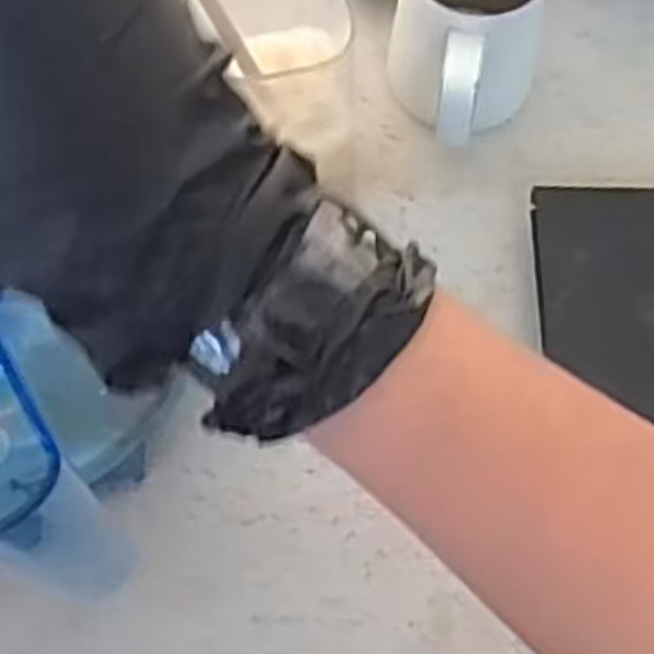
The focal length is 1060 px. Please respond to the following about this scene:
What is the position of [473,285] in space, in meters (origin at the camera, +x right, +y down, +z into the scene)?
(0.070, -0.020, 0.499)

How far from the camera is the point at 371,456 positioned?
21.4 cm

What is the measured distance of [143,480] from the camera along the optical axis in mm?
461

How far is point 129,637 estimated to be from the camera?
1.461 ft

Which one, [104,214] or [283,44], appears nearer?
[104,214]

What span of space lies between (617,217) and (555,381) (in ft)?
0.88

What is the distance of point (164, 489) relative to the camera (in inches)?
18.02

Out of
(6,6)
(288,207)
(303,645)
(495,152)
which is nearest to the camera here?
(6,6)

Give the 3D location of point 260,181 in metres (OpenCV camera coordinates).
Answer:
(-0.013, -0.028, 0.205)

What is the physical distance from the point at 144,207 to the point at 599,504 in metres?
0.10

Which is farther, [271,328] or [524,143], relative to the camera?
[524,143]

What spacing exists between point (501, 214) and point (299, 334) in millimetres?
318

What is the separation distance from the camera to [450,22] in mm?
456

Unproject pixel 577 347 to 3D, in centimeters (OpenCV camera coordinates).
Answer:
(11.0, 0.9, 45.9)

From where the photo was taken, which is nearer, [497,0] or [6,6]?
[6,6]

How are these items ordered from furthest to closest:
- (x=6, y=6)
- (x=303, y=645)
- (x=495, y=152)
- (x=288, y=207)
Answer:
(x=495, y=152), (x=303, y=645), (x=288, y=207), (x=6, y=6)

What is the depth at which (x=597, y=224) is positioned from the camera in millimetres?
468

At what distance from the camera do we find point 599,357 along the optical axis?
1.495 ft

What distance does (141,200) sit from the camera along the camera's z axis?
19.2 cm

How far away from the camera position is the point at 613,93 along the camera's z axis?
0.53 metres

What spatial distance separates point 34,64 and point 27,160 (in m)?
0.02

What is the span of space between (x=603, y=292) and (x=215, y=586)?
0.20 m
